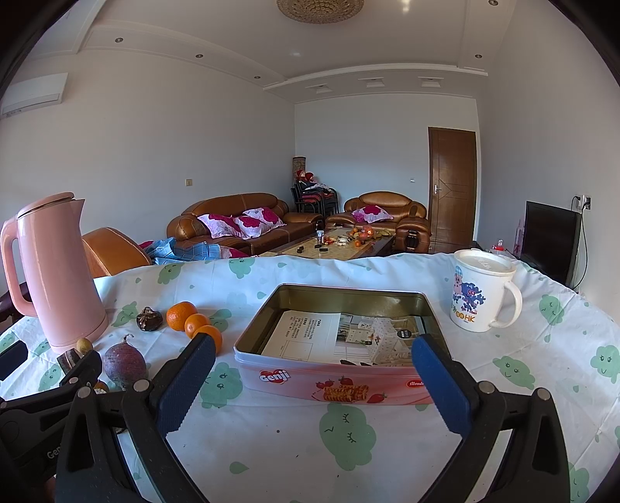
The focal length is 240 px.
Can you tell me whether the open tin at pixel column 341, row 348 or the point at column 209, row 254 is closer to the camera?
The open tin at pixel column 341, row 348.

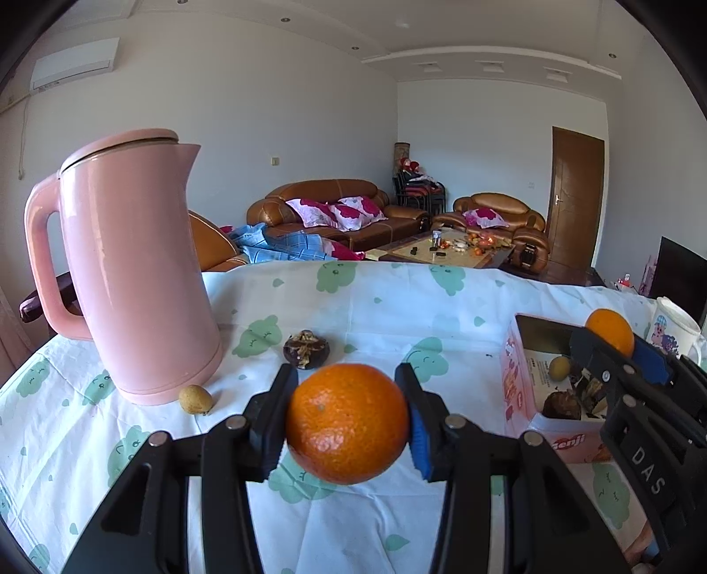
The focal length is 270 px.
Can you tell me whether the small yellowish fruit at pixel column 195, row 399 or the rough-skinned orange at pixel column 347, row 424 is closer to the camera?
The rough-skinned orange.

